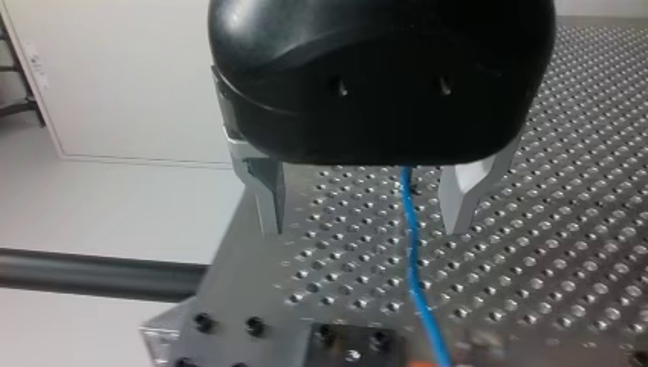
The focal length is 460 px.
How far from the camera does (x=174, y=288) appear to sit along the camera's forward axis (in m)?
0.343

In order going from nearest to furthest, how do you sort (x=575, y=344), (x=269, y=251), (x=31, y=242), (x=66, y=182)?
(x=575, y=344), (x=269, y=251), (x=31, y=242), (x=66, y=182)

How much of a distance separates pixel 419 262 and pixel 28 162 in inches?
71.75

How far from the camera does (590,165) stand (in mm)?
410

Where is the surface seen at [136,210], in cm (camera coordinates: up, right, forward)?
(-5.4, -61.2, 149.3)

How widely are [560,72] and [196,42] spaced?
1.091 m

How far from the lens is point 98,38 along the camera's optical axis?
1.413m

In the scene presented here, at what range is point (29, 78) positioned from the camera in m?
1.521

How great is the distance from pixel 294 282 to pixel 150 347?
0.100 meters

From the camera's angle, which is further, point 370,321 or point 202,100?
point 202,100

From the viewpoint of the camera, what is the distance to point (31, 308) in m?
1.219

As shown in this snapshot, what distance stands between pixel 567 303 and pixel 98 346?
1139 mm

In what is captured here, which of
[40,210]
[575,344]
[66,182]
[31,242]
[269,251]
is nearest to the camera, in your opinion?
[575,344]

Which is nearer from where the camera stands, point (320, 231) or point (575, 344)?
point (575, 344)

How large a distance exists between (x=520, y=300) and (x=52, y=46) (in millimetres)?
1597

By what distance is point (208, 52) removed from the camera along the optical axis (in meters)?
1.398

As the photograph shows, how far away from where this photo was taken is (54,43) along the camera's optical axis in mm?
1436

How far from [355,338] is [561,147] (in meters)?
0.297

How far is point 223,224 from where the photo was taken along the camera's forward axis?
1.446 metres

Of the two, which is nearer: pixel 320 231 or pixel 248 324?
pixel 248 324

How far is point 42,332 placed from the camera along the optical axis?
116.2cm

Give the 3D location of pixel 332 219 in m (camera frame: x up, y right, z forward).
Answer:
(-0.020, 0.003, 0.352)

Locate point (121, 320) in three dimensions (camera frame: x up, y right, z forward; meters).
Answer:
(-0.323, -0.526, 1.188)
